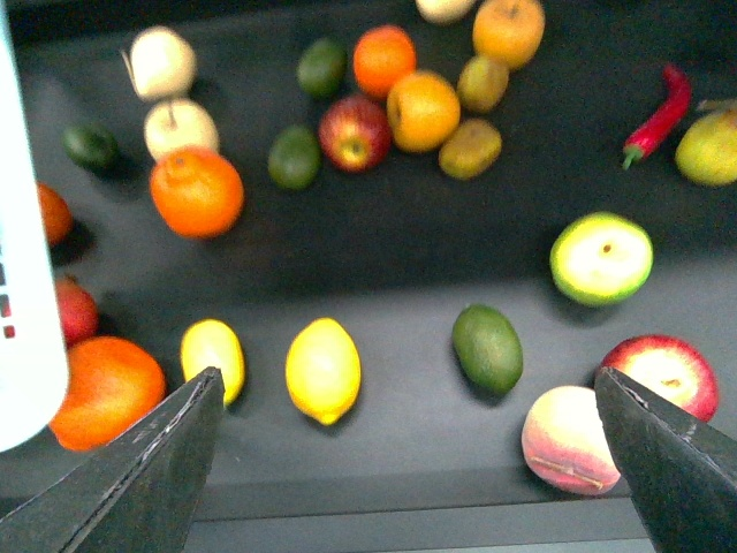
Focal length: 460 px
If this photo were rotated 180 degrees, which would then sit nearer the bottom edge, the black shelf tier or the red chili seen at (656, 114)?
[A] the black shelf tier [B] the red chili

[B] the red chili

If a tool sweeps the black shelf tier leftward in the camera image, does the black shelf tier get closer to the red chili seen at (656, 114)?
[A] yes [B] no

[B] no

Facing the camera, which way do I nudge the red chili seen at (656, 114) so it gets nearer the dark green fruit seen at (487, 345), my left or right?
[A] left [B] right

[B] right

